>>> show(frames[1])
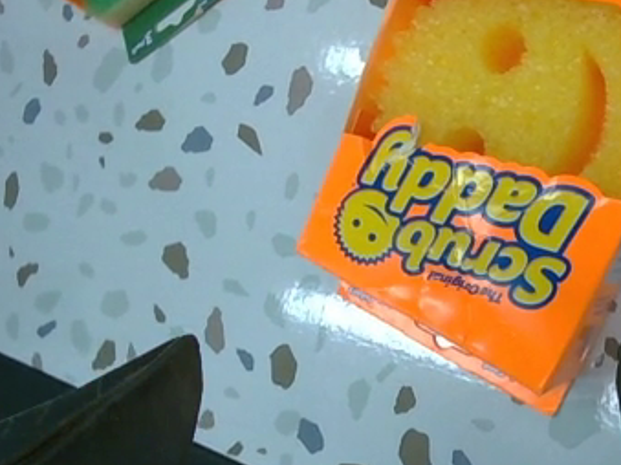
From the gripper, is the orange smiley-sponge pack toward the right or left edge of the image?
Right
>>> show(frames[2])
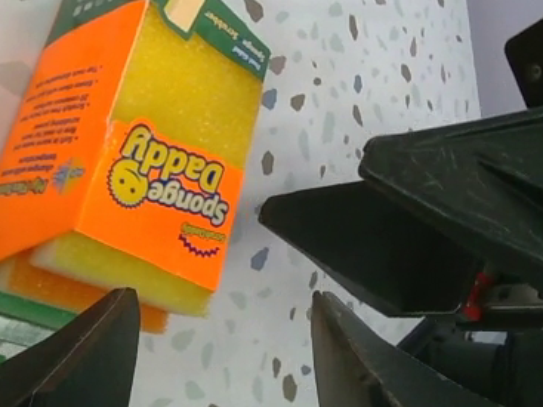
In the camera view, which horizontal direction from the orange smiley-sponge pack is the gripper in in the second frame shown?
Right
